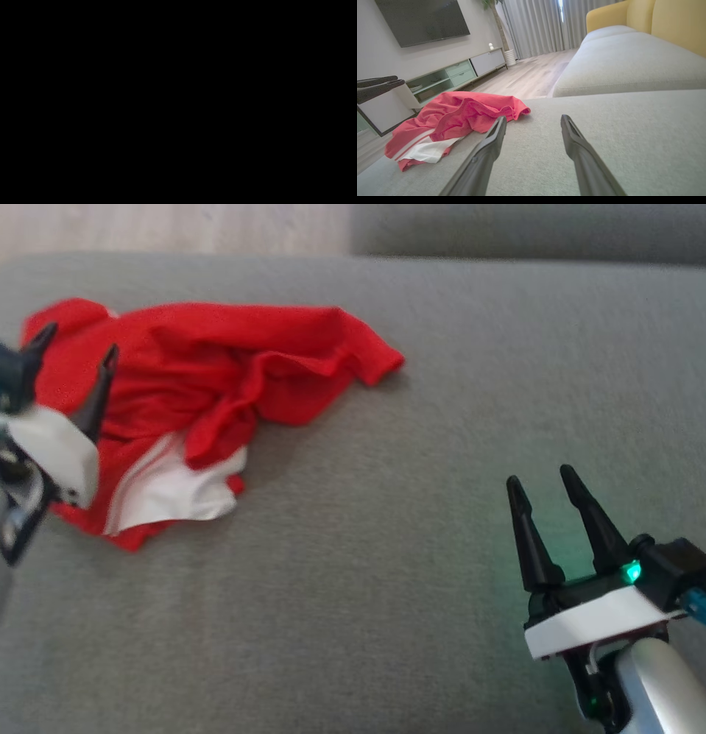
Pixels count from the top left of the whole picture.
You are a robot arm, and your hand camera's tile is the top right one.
Seen from the camera, pixel (412, 52) lies at a depth of one thousand eight hundred seven millimetres.
Looking at pixel (531, 11) and the garment at (460, 117), what sits nearer the lens is the garment at (460, 117).
By my estimate, pixel (462, 114) is three hundred four millimetres from the camera.
The picture puts pixel (379, 117) at a depth of one thousand four hundred ninety-two millimetres.
Of pixel (612, 146) and pixel (395, 157), nearest the camera position is pixel (612, 146).
